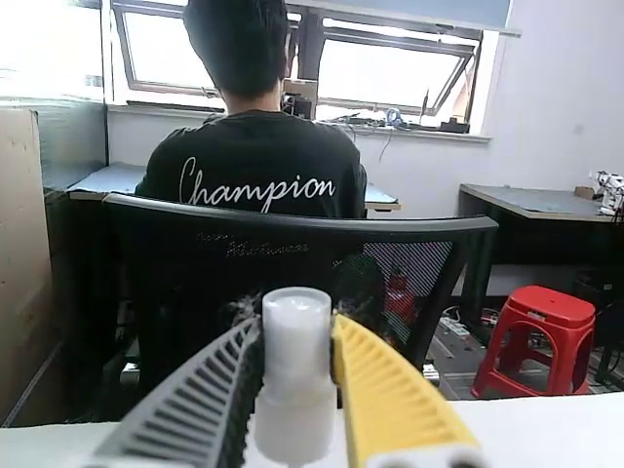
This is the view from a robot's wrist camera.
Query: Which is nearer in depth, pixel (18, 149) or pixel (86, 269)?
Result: pixel (18, 149)
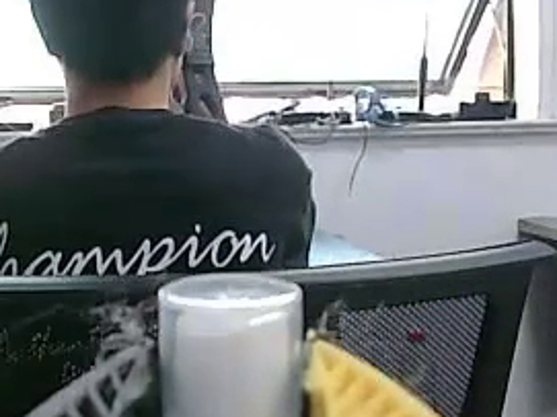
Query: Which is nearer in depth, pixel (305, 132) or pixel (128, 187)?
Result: pixel (128, 187)
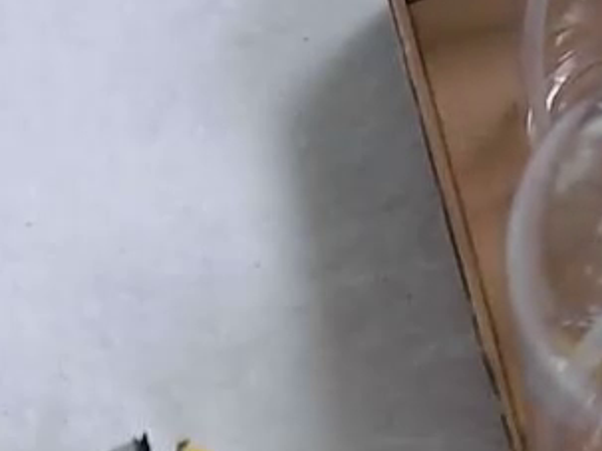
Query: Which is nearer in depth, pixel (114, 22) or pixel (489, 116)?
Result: pixel (489, 116)
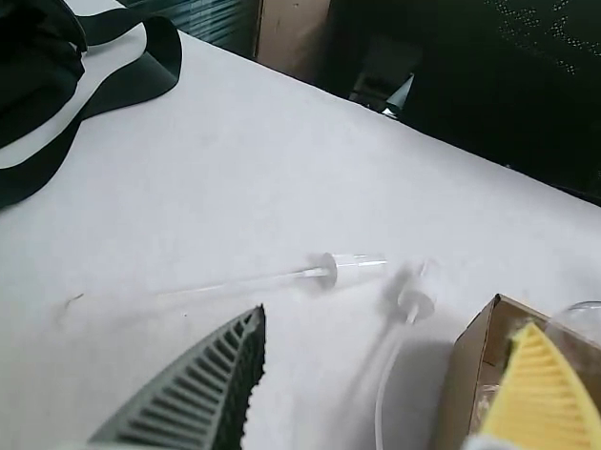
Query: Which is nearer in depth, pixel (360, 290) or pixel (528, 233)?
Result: pixel (360, 290)
